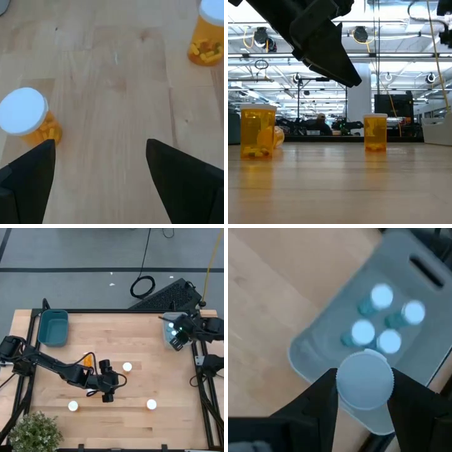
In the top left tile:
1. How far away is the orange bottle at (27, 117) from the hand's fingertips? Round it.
0.09 m
